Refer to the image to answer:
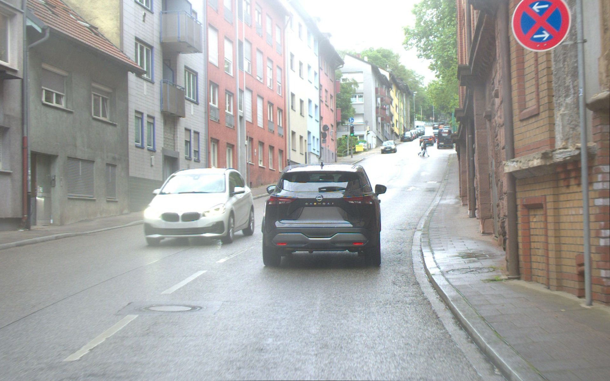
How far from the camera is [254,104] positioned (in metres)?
60.1

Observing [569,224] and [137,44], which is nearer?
[569,224]

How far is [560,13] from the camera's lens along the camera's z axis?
10.8 m

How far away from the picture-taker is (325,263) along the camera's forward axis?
15802mm

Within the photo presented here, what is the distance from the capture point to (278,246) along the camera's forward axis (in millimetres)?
15783

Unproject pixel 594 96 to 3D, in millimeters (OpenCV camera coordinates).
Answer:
(3122, -957, 11652)

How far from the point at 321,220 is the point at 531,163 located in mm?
4085

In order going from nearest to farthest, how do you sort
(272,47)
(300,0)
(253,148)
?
1. (253,148)
2. (272,47)
3. (300,0)

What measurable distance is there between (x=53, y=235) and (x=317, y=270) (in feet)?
41.3

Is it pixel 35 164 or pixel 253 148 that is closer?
pixel 35 164

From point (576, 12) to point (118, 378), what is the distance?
5.74 meters

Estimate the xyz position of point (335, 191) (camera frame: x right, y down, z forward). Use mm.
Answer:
(476, 75, 15779)

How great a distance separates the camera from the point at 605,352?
8454 mm

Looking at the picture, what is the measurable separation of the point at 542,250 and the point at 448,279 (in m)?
1.45

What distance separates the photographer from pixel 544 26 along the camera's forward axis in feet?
35.5

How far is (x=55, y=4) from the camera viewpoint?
34.3m

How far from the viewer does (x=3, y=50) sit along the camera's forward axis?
27.3m

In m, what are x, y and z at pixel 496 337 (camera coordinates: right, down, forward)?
(1.70, 1.32, 9.58)

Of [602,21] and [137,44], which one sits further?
[137,44]

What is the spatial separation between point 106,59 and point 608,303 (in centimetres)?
2738

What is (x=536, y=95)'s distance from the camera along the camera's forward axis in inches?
428

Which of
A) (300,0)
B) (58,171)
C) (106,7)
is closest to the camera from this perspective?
(58,171)

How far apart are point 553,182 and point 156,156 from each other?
3035 cm
